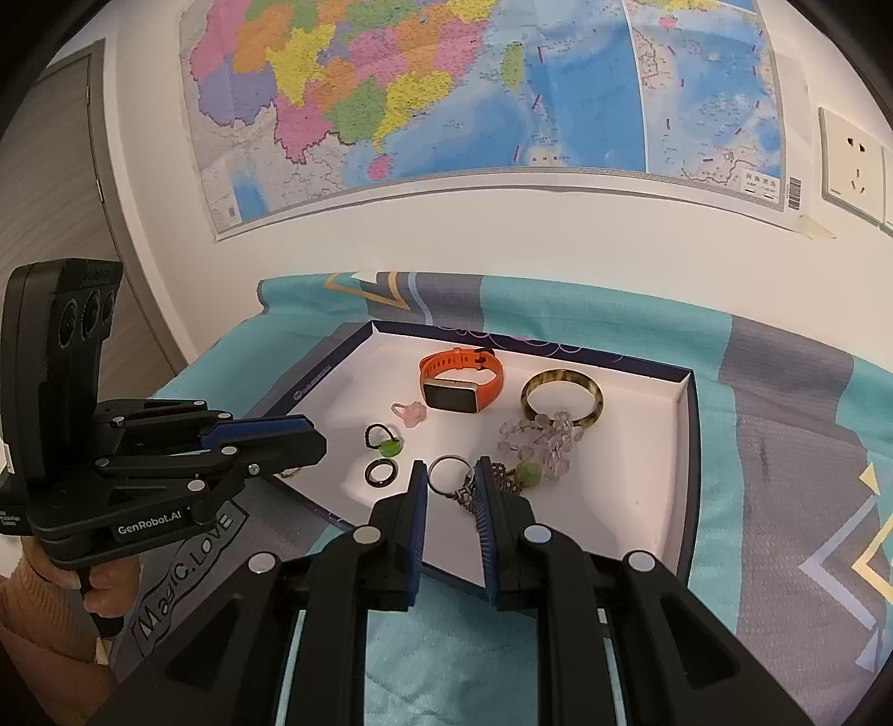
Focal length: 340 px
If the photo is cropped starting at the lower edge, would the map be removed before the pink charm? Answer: No
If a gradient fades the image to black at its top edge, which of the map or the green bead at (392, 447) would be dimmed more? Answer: The map
